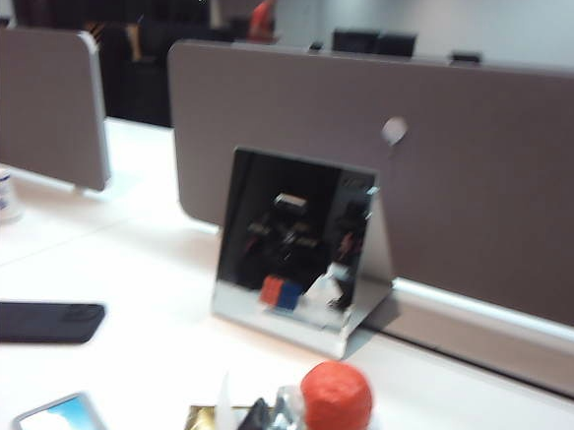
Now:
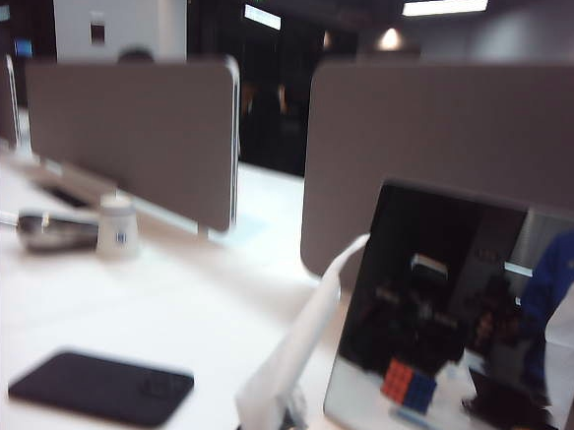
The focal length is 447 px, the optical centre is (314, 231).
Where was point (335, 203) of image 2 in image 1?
[204, 158]
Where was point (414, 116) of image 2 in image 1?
[260, 87]
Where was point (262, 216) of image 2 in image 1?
[137, 169]
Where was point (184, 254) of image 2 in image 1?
[67, 213]
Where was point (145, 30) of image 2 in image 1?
out of view
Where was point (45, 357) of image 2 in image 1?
out of view
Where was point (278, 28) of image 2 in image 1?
out of view
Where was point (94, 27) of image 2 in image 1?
out of view
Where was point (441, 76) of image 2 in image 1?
[276, 57]
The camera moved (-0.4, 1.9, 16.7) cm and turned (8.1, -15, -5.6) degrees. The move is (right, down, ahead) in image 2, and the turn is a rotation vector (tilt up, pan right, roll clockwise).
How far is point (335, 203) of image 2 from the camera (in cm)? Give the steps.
Same point in image 1: (204, 158)
Lens distortion: small
Without the rotation = (204, 158) rotated by (-8.1, 15, 5.6) degrees = (328, 219)
Disparity in y = 219 - 203 = 16 px
Pixels from centre = 219 - 231 = -12 px
Depth = (focal length * move down - pixels from centre * move ahead) / disparity = (447 * 1.9 - (-12) * 16.7) / 16 = (849.3 - (-200.4)) / 16 = 1049.7 / 16 = 65.6 cm
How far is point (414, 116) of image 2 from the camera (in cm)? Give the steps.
Same point in image 1: (260, 87)
Lens distortion: small
Without the rotation = (260, 87) rotated by (-8.1, 15, 5.6) degrees = (388, 155)
Disparity in y = 155 - 116 = 39 px
Pixels from centre = 155 - 231 = -76 px
Depth = (focal length * move down - pixels from centre * move ahead) / disparity = (447 * 1.9 - (-76) * 16.7) / 39 = (849.3 - (-1269.2)) / 39 = 2118.5 / 39 = 54.3 cm
